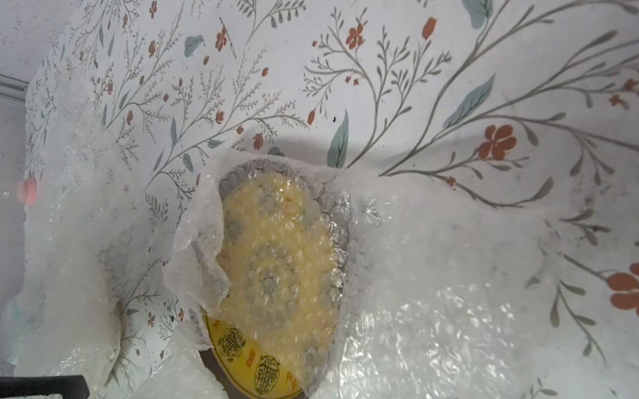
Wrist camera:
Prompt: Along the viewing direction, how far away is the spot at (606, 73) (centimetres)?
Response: The depth is 14.6 centimetres.

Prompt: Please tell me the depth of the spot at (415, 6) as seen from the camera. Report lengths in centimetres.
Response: 20.6 centimetres.

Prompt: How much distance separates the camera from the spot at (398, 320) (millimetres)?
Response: 185 millimetres, roughly.

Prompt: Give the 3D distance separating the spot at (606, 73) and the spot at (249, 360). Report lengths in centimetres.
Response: My estimate is 23.5 centimetres.

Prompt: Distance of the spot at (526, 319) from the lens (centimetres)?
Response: I'd say 15.2 centimetres.

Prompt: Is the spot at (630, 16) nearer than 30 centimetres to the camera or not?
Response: yes

